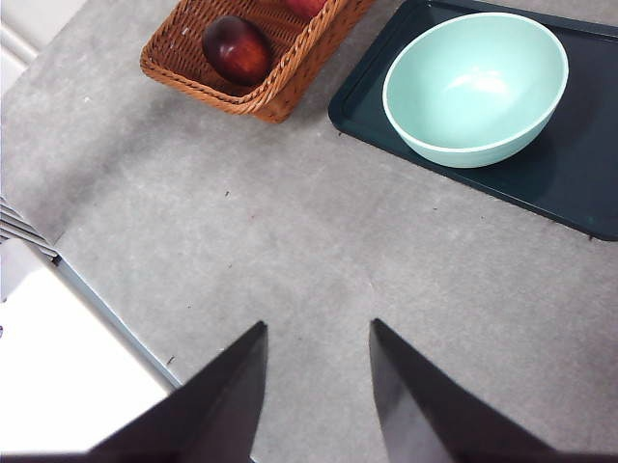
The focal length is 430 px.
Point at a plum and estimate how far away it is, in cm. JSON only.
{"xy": [237, 49], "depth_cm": 41.5}
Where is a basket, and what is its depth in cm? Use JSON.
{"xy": [271, 92], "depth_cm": 36.4}
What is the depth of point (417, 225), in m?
0.334
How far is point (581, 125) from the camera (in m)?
0.317
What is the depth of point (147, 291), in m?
0.403
